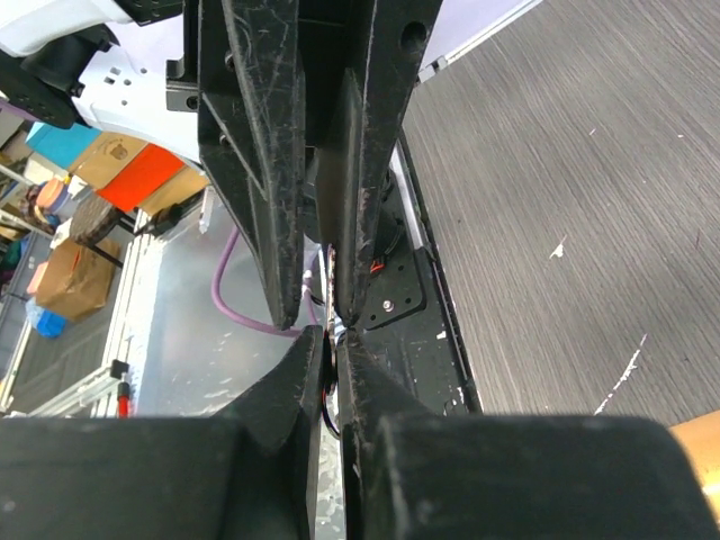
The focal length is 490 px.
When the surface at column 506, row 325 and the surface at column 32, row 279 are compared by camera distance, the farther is the surface at column 32, row 279.
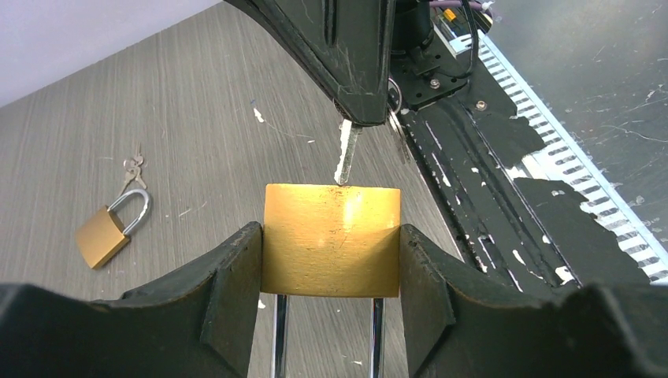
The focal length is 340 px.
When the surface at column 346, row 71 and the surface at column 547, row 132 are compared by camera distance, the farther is the surface at column 547, row 132.
